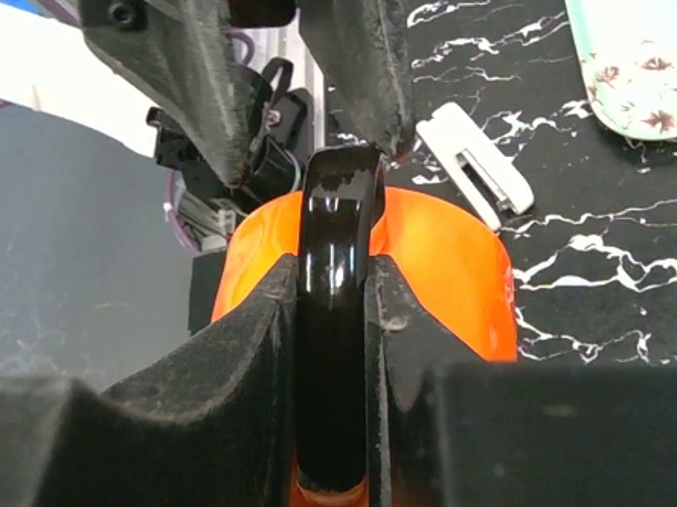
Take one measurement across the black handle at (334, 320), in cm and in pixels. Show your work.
Real size ~ 6.7 cm
Opposite edges: (324, 491), (346, 148)
Apparent size = sqrt((346 - 324)**2 + (491 - 148)**2) = 344 px
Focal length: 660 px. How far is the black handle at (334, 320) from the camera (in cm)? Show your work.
Distance = focal length * real size / apparent size = 660 * 6.7 / 344 = 12.9 cm
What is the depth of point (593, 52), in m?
0.494
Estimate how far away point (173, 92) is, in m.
0.155
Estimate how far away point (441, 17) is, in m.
0.579
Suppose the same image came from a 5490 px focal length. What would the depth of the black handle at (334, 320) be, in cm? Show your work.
Distance = focal length * real size / apparent size = 5490 * 6.7 / 344 = 106.9 cm
